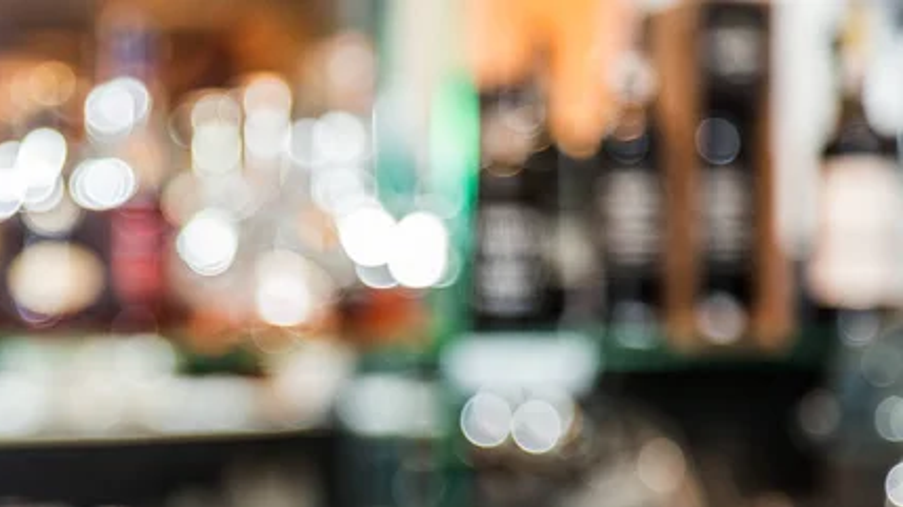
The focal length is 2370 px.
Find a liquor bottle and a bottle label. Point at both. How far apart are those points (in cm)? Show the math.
Liquor bottle: pixel (632, 209), depth ≈ 207.4 cm
Bottle label: pixel (859, 234), depth ≈ 206.3 cm
Offset across the image ≈ 19.7 cm
Depth offset = 207.4 - 206.3 = 1.1 cm
Straight-line distance = √(offset across the image² + depth offset²) = √(19.7² + 1.1²) = 19.7 cm
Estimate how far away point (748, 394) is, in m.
2.274
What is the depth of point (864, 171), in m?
2.078
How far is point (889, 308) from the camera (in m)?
2.061
